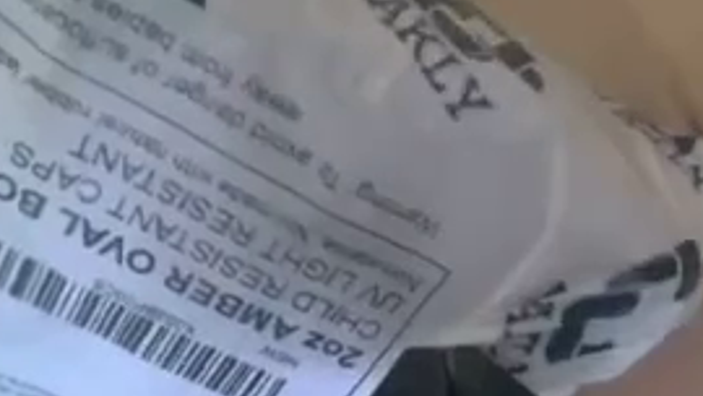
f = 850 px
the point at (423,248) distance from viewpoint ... 0.110 metres
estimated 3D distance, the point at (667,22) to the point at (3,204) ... 0.097 metres
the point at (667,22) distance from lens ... 0.126 metres
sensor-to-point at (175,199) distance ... 0.109 metres
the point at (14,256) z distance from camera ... 0.110 metres
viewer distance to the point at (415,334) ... 0.114 metres
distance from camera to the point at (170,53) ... 0.105 metres
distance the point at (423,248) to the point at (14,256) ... 0.053 metres
